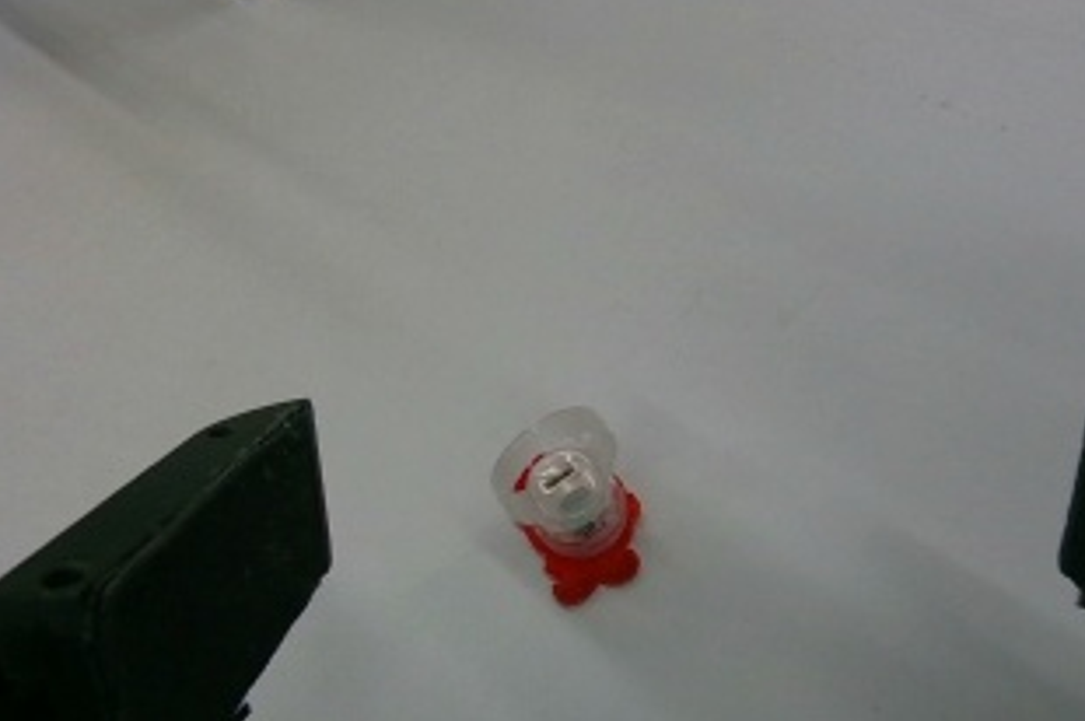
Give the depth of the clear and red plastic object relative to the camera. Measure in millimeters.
125 mm
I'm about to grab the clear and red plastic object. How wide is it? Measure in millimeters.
18 mm
